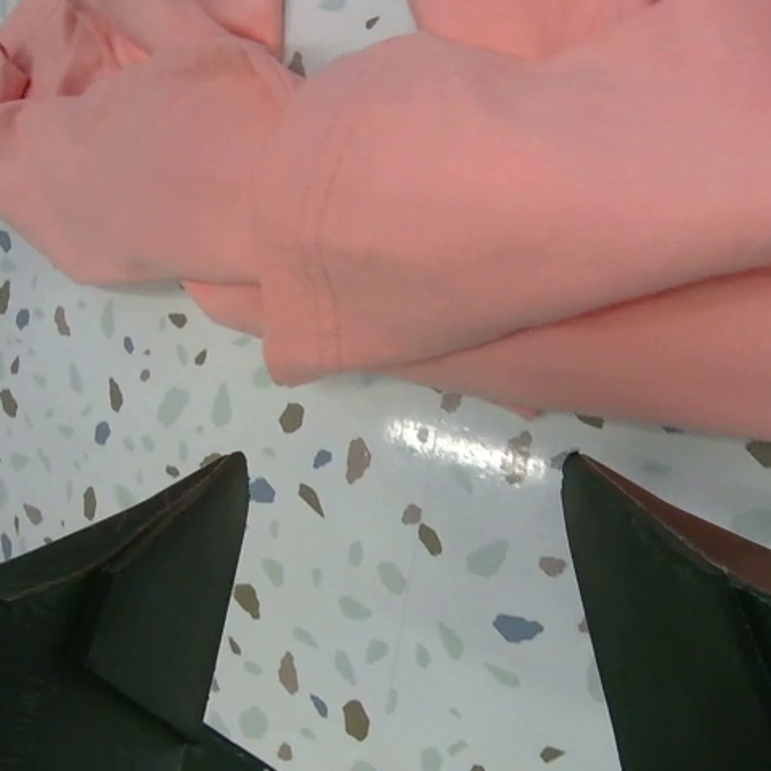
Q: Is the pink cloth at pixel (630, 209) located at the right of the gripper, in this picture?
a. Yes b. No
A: a. Yes
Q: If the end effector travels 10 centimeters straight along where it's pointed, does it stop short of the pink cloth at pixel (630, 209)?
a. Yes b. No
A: b. No
